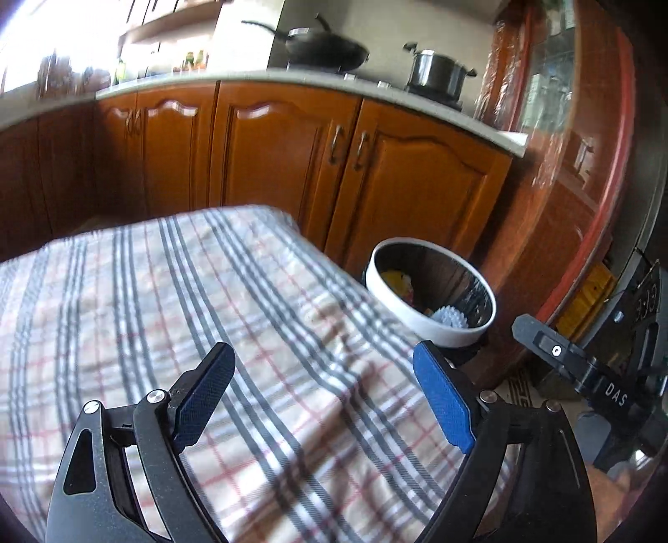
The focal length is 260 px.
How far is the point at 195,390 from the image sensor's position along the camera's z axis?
73 mm

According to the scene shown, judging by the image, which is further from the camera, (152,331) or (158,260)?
(158,260)

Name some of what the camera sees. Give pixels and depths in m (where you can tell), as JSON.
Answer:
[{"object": "plaid tablecloth", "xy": [167, 313], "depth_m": 0.229}, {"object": "black wok", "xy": [322, 48]}, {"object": "steel pot", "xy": [436, 73], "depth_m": 0.605}, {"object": "white ruffled paper cup", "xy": [449, 318], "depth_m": 0.323}]

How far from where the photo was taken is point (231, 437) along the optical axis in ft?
0.503

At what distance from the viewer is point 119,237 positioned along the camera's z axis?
296 mm

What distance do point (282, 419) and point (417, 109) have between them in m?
0.695

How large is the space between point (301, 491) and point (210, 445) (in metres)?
0.072

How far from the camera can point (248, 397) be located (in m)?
0.185

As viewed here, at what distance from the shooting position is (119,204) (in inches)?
39.08

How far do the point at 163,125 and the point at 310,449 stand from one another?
1075 millimetres

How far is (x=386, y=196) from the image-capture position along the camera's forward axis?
698 millimetres

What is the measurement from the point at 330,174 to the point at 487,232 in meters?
0.566

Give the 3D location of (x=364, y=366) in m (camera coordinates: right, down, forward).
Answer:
(0.040, 0.084, 0.226)

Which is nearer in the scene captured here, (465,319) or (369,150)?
(465,319)

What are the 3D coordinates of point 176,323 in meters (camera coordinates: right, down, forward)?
(-0.143, 0.049, 0.223)

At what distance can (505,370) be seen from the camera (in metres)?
0.431

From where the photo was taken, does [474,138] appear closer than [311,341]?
No

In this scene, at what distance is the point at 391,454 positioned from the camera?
163 mm
